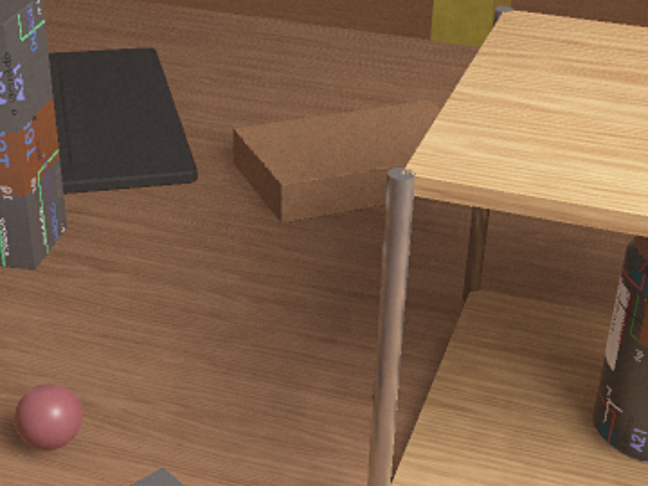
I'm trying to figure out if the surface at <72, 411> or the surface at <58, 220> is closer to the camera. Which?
surface at <72, 411>
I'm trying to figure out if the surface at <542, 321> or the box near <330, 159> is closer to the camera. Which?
surface at <542, 321>
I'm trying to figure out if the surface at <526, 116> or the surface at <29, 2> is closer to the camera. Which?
surface at <526, 116>
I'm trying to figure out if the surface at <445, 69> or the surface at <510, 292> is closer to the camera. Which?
surface at <510, 292>
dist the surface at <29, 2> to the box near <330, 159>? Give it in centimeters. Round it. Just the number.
29
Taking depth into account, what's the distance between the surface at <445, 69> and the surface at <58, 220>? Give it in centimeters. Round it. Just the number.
54
